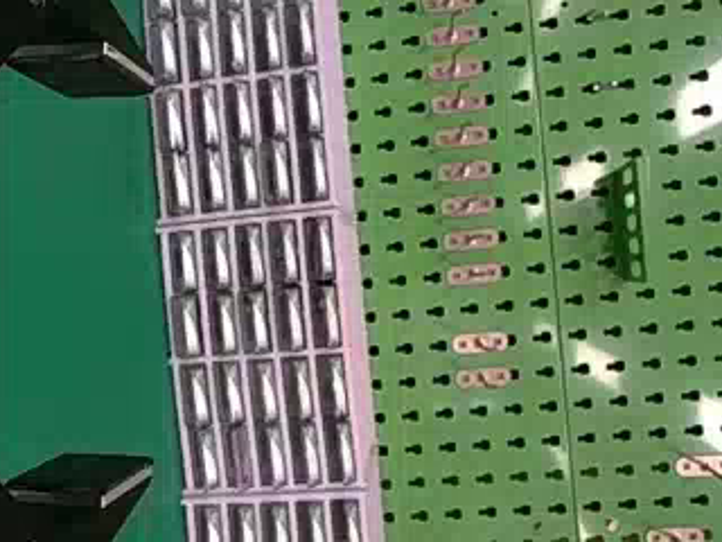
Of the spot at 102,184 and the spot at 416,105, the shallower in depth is the spot at 102,184.
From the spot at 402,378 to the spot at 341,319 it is 19.3 centimetres.
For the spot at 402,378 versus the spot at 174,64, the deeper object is the spot at 402,378.
